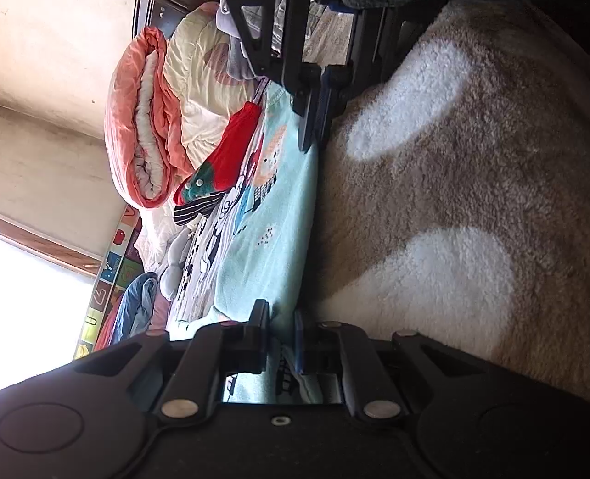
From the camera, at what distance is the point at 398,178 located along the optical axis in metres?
0.13

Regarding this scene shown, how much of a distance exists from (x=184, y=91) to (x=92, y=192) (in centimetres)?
131.1

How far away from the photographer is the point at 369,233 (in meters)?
0.14

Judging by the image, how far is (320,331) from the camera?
0.358 feet

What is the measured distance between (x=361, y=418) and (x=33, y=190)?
2263mm

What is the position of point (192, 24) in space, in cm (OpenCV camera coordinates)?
(-28.7, -60.9, 80.1)

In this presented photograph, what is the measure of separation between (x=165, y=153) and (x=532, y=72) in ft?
3.35

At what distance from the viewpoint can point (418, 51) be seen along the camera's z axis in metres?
0.14

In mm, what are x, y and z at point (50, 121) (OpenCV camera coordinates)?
(-1617, -774, 1750)

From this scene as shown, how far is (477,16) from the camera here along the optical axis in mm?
112

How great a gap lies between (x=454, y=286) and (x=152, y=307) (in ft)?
4.60

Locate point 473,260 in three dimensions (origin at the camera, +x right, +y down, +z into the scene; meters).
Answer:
(0.051, 0.006, 0.088)

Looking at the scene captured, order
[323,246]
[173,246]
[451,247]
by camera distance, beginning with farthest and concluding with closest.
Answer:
[173,246], [323,246], [451,247]

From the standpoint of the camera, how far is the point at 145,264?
1591 millimetres

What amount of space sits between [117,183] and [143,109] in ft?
0.95

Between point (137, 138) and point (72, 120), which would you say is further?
point (72, 120)

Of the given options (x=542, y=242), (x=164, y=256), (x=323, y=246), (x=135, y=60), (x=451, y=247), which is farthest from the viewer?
(x=164, y=256)

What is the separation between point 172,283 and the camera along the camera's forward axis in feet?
3.74

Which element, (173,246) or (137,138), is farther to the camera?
(173,246)

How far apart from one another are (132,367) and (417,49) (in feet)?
0.58

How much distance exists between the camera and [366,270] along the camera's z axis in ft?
0.43

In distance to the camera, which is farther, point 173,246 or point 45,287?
point 45,287

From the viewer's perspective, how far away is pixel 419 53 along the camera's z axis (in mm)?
141
